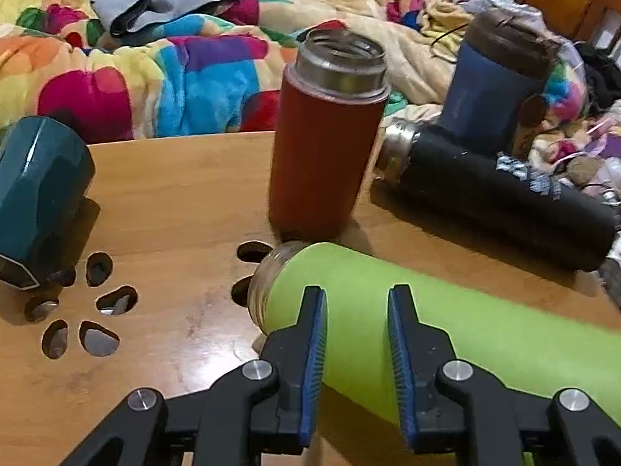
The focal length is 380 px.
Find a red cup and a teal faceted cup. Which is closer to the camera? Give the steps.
Red cup: pixel (326, 141), depth ~ 19.9 cm
Teal faceted cup: pixel (34, 203), depth ~ 15.1 cm
Compare the depths: 15.1 < 19.9
Closer to the camera: teal faceted cup
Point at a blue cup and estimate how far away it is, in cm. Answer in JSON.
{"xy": [496, 92], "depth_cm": 27.5}
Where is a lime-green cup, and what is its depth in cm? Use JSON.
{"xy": [484, 341], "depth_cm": 10.6}
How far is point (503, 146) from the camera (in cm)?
30.0
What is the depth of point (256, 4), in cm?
66.9
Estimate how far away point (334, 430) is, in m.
0.164
